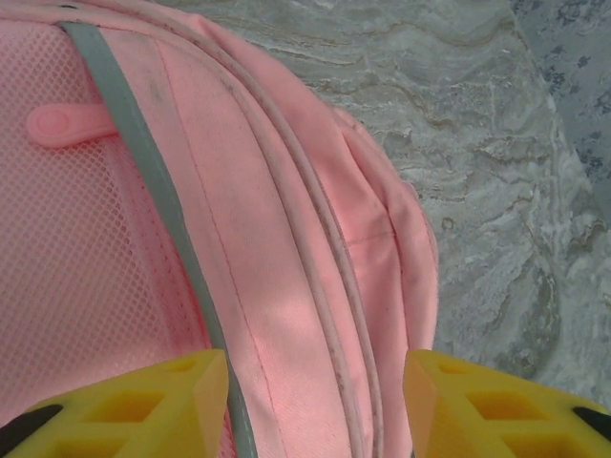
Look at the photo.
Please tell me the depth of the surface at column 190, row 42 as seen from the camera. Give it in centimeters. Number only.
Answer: 14.3
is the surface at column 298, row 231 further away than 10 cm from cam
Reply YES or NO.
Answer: YES
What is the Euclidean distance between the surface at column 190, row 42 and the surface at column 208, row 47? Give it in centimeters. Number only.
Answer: 0.8
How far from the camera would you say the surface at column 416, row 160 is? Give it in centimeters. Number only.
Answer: 30.8
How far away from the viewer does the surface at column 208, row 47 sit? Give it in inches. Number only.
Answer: 5.9
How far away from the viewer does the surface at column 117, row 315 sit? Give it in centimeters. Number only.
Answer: 10.8
